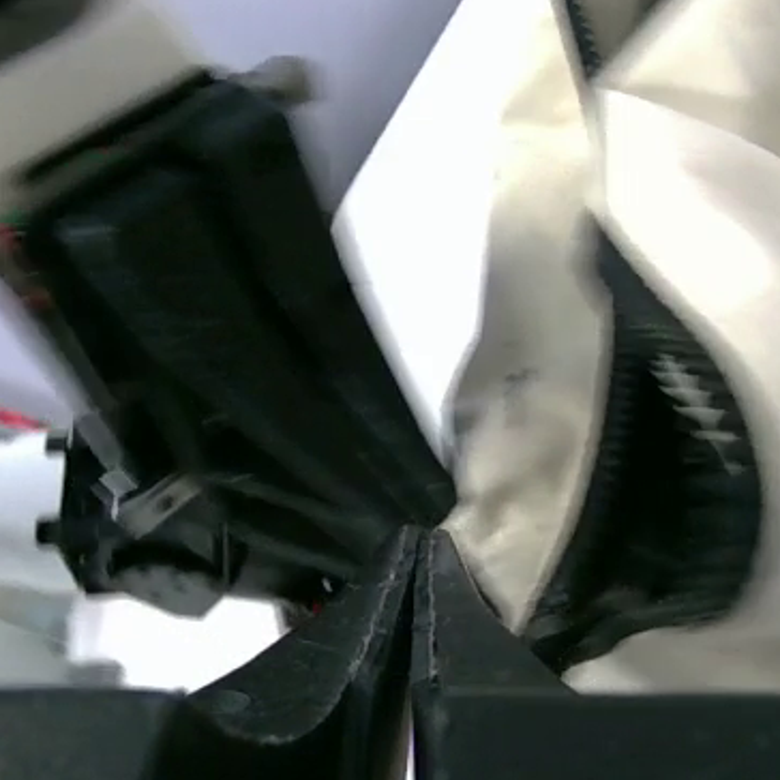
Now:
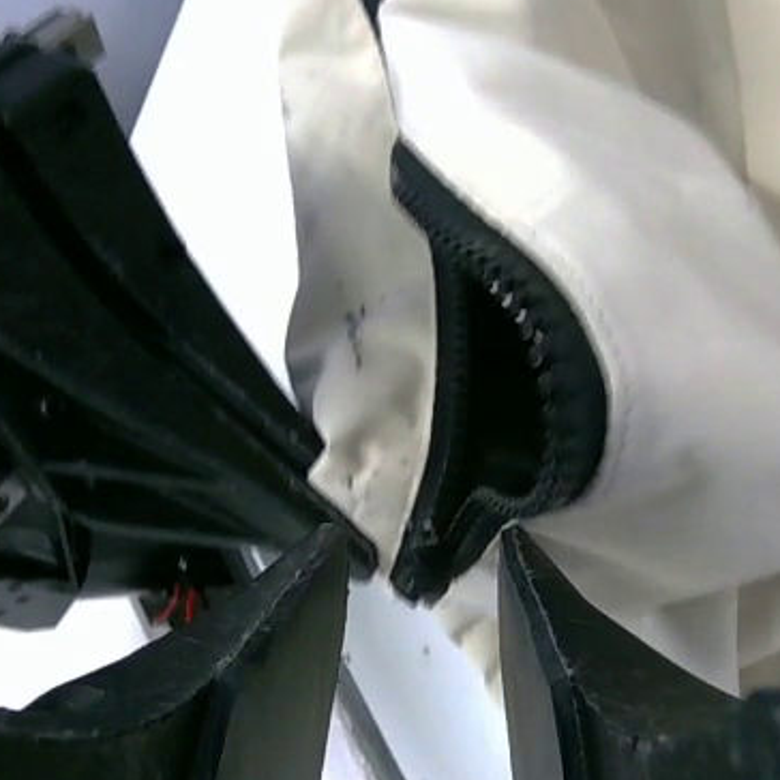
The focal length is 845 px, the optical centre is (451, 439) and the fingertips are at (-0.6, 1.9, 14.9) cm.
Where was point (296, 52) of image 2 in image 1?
[512, 120]
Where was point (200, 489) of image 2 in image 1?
[341, 521]
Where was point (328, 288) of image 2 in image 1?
[499, 346]
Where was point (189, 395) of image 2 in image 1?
[337, 432]
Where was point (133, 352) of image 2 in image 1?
[291, 384]
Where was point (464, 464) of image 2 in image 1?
[605, 543]
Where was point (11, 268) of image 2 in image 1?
[192, 294]
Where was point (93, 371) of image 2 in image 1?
[254, 396]
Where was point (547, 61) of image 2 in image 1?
[763, 152]
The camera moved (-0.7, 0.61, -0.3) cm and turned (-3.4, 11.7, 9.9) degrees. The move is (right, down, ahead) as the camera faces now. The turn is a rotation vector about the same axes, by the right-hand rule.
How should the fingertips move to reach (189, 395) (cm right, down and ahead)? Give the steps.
Match in image 1: (337, 432)
Lens distortion: small
Corrected for the turn = (337, 432) rotated by (3.4, -11.7, -9.9) degrees = (150, 416)
Shift in x = 150 − 189 = -39 px
Pixels from centre = 150 − 451 = -301 px
Depth = (focal length × move right − pixels from centre × move ahead) ÷ shift = (845 × (-0.7) − (-301) × (-0.3)) ÷ (-39) = (-591.5 − 90.3) ÷ (-39) = -681.8 ÷ (-39) = 17.5 cm
Right of the camera = (x − centre x) × depth ÷ focal length = (189 − 451) × 17.5 ÷ 845 = -5.4 cm
Down from the camera = (y − centre y) × depth ÷ focal length = (395 − 439) × 17.5 ÷ 845 = -0.9 cm
From the fingertips = (right, down, depth) − fingertips = (-5.4, -0.9, 17.5) − (-0.6, 1.9, 14.9) = (-4.8, -2.8, 2.6) cm
Between the fingers? no
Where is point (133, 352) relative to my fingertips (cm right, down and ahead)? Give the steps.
Match in image 1: (291, 384)
Lens distortion: small
Corrected for the turn = (291, 384) rotated by (3.4, -11.7, -9.9) degrees = (90, 374)
Shift in x = 90 − 133 = -43 px
Pixels from centre = 90 − 451 = -361 px
Depth = (focal length × move right − pixels from centre × move ahead) ÷ shift = (845 × (-0.7) − (-361) × (-0.3)) ÷ (-43) = (-591.5 − 108.3) ÷ (-43) = -699.8 ÷ (-43) = 16.3 cm
Right of the camera = (x − centre x) × depth ÷ focal length = (133 − 451) × 16.3 ÷ 845 = -6.1 cm
Down from the camera = (y − centre y) × depth ÷ focal length = (352 − 439) × 16.3 ÷ 845 = -1.7 cm
From the fingertips = (right, down, depth) − fingertips = (-6.1, -1.7, 16.3) − (-0.6, 1.9, 14.9) = (-5.5, -3.6, 1.4) cm
Between the fingers? no
